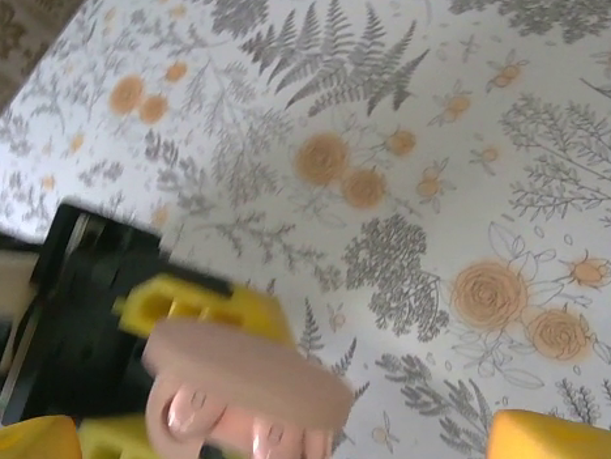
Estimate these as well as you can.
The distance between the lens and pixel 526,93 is 331 mm.
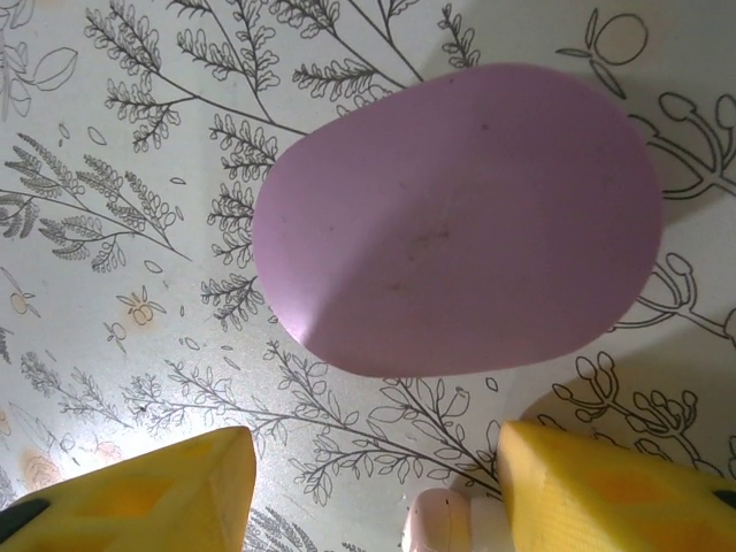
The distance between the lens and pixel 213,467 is 74 mm.
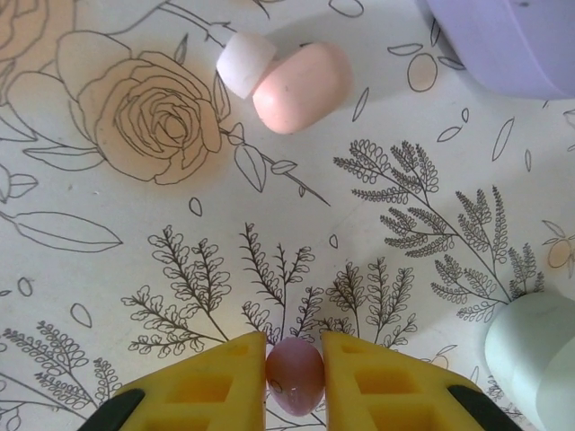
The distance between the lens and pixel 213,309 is 91 mm.
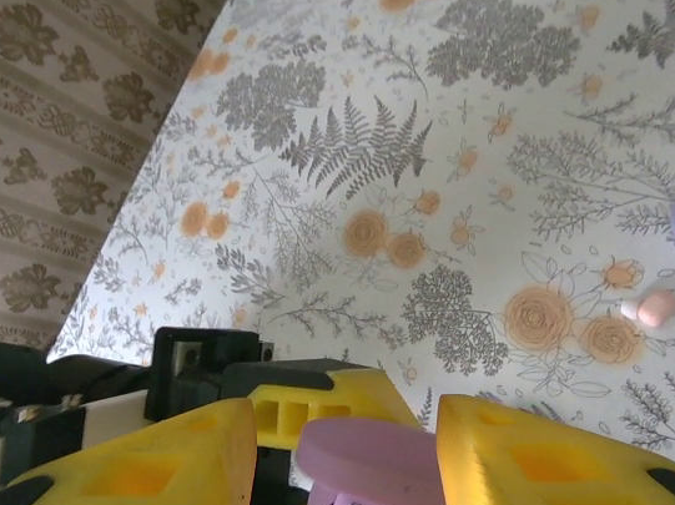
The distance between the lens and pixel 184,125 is 585 mm.
